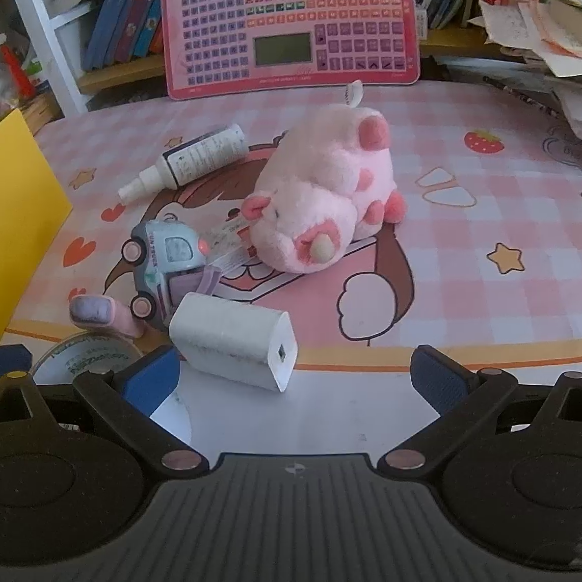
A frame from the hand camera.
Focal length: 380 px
Assuming the pink keyboard toy and the pink plush pig were identical in real size, which would cover fewer pixels, the pink plush pig or the pink keyboard toy? the pink keyboard toy
If the pink plush pig gets picked up only if it is not farther from the camera than the pink keyboard toy, does the pink plush pig get picked up? yes
